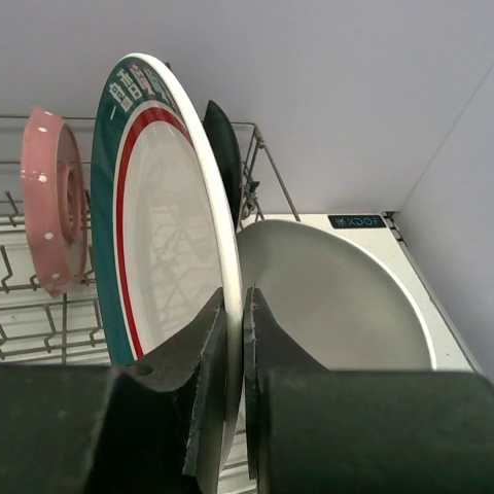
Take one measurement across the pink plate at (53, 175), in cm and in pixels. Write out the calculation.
Real size ≈ 17.8 cm
Opposite edges: (46, 111), (63, 293)
Size in pixels = √((63 - 46)² + (293 - 111)²) = 183 px
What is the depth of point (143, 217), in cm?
23.9
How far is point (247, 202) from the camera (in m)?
0.58
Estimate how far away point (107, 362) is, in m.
0.46
